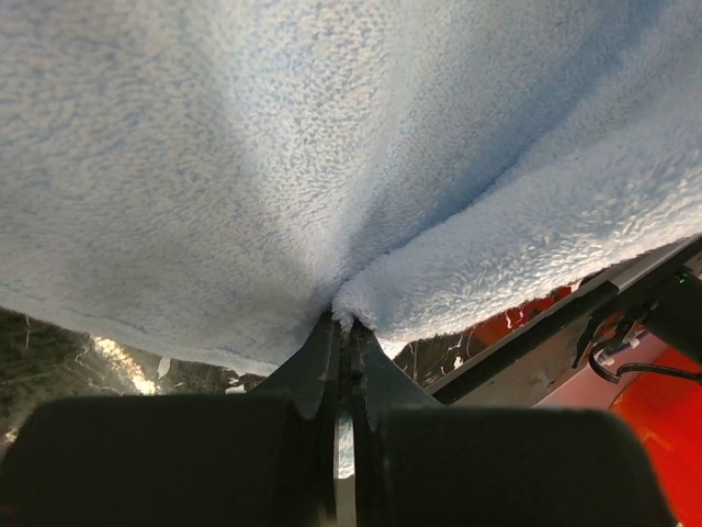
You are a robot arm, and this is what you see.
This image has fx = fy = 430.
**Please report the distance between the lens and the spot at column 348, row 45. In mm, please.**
The camera is separated from the spot at column 348, row 45 by 91 millimeters.

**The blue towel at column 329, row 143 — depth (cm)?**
The distance between the lens and the blue towel at column 329, row 143 is 10.3 centimeters.

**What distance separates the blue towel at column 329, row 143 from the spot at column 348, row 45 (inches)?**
From the blue towel at column 329, row 143 to the spot at column 348, row 45 it is 0.9 inches.

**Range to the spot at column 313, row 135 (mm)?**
The distance between the lens and the spot at column 313, row 135 is 101 millimeters.

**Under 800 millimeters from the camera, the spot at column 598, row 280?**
Yes.

